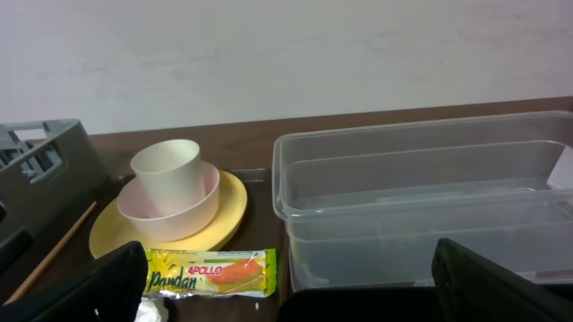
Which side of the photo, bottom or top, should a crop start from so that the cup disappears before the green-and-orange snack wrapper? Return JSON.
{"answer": "top"}
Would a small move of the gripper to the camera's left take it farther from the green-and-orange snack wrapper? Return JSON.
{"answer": "no"}
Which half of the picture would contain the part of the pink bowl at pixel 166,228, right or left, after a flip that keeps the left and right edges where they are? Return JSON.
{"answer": "left"}
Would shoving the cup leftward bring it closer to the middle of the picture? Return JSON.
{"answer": "no"}
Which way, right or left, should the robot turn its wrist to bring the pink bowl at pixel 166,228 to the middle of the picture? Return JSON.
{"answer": "left"}
